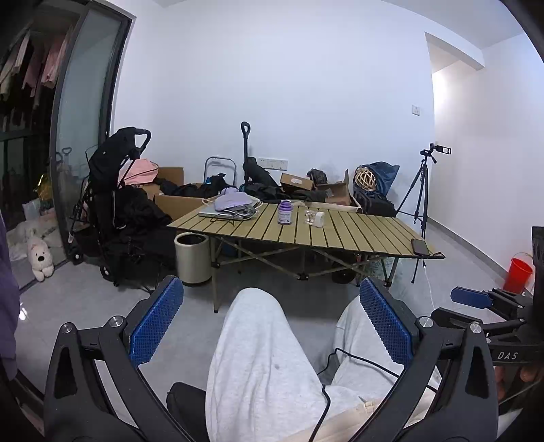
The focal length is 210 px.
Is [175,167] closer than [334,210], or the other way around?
[334,210]

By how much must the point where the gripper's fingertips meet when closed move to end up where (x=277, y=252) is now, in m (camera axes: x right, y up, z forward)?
(0.029, -0.109, 0.706)

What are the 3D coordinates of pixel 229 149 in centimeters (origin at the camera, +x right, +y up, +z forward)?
(-35.1, 58.1, 173.3)

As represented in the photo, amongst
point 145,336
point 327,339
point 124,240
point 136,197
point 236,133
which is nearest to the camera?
point 145,336

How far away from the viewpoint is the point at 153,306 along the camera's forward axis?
0.263ft

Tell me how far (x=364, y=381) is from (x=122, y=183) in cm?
171.0

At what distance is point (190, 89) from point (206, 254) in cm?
152.6

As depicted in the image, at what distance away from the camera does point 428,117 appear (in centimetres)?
139.8

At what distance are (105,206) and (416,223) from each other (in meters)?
2.274

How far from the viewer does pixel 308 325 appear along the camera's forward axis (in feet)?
3.079

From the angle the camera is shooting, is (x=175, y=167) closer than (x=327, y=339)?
No

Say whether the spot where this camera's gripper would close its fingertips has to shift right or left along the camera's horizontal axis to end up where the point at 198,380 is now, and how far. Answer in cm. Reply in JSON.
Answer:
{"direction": "left", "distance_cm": 27.7}

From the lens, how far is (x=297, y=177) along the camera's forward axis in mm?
1377

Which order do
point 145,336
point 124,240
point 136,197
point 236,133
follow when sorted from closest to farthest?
point 145,336, point 124,240, point 136,197, point 236,133

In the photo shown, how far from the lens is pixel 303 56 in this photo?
4.678 feet

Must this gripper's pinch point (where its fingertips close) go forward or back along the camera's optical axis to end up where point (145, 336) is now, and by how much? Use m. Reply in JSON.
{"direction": "back", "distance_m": 0.062}

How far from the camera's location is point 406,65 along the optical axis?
1293 mm

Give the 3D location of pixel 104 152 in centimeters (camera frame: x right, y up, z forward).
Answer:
(-87.4, 34.1, 81.1)

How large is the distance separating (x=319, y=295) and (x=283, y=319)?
896 mm

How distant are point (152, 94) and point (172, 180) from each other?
38.26 inches

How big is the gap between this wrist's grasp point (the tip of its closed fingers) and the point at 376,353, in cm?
32.1

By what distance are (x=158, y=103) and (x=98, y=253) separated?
4.960 feet

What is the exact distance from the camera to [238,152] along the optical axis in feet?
5.676

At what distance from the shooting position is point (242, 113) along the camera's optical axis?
163.3 cm

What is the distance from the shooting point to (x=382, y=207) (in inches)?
50.30

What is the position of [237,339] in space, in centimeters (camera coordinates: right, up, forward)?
(-5.3, -20.0, 29.7)

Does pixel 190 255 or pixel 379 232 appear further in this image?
pixel 190 255
